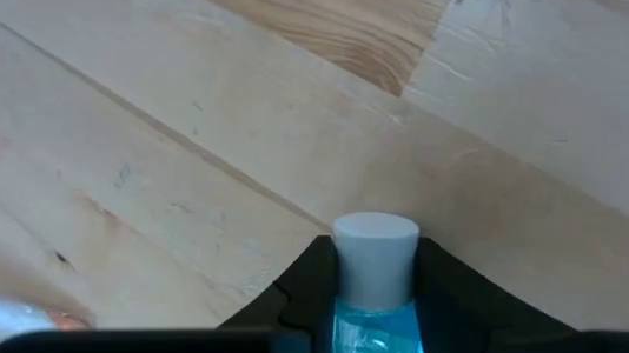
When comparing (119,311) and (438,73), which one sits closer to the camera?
(438,73)

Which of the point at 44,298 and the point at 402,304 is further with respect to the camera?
the point at 44,298

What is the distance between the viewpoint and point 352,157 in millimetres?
113

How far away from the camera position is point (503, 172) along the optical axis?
9.8cm

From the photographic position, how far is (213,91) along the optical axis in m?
0.127

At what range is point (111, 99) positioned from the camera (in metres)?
0.144

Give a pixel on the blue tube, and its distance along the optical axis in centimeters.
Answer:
(371,326), 10.0 centimeters

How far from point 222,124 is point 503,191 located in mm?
88

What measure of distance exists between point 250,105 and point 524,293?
9.7cm

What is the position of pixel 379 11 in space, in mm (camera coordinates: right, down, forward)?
(18, -45, 104)

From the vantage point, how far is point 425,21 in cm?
10.0

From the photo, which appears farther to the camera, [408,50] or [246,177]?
[246,177]

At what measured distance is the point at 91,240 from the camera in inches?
6.22

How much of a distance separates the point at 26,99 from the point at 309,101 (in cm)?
12.2

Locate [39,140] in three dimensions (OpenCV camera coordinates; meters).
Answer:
(-0.111, -0.014, 0.161)

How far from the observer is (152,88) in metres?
0.136

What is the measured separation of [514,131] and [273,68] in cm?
7.1

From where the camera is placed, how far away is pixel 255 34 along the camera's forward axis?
11.9 cm
